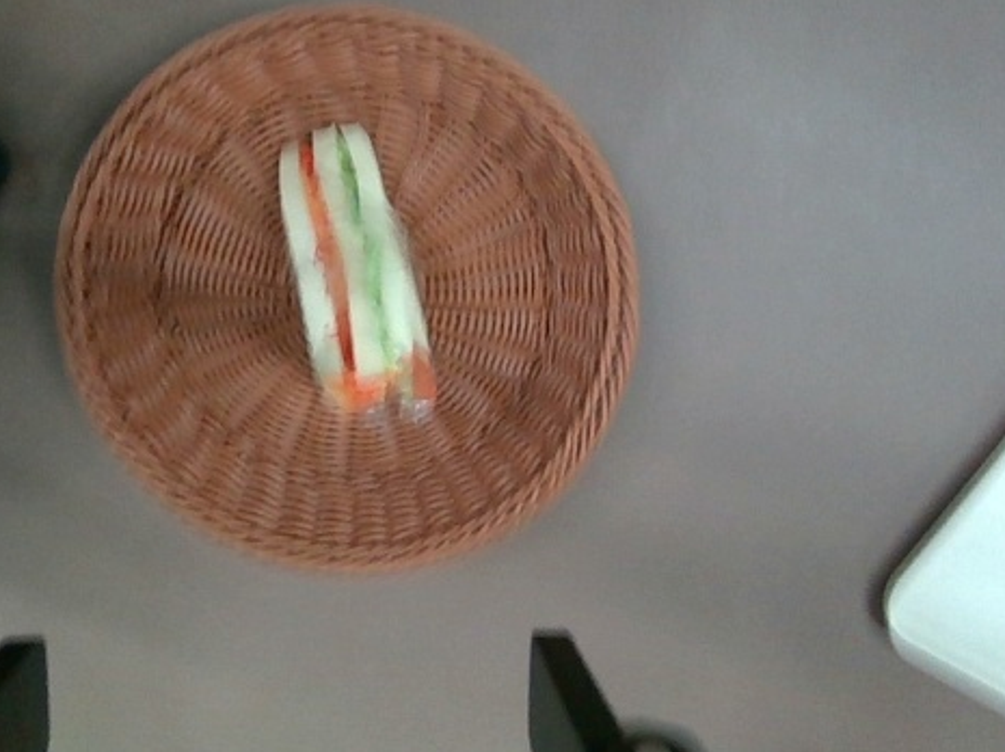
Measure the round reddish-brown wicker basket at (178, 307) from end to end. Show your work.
True size ≈ 29.5 cm
Endpoints: (57, 289), (636, 289)
Size in the image = 636 − 57 = 579 px
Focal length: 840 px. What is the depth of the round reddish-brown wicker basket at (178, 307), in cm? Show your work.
Depth = focal length × true size ÷ size in the image = 840 × 29.5 ÷ 579 = 42.8 cm
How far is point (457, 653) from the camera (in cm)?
52.9
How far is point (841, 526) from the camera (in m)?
0.50
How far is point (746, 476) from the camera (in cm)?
49.8
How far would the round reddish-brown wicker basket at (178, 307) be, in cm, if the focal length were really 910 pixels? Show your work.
Depth = focal length × true size ÷ size in the image = 910 × 29.5 ÷ 579 = 46.4 cm
